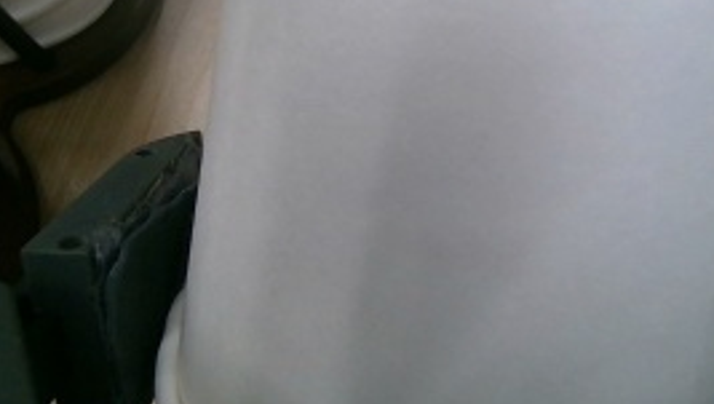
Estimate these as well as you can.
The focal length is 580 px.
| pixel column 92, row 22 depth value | 7.4 inches. |
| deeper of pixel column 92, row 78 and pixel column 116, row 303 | Pixel column 92, row 78. |
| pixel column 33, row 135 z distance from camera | 7.4 inches. |
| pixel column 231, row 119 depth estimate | 2.5 inches. |
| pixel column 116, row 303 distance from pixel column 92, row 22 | 5.7 inches. |
